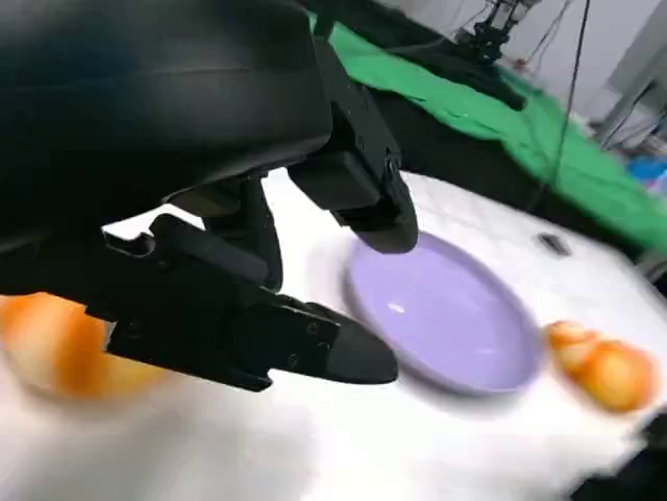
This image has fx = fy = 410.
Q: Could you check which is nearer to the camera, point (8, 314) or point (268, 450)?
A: point (8, 314)
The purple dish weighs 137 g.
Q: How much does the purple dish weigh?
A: The purple dish weighs 137 g.
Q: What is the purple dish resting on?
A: A white table
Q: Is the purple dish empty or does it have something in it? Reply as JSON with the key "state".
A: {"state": "empty"}
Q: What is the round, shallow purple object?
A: A plate
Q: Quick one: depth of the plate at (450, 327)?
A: 38.5 cm
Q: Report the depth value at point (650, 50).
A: 116.5 cm
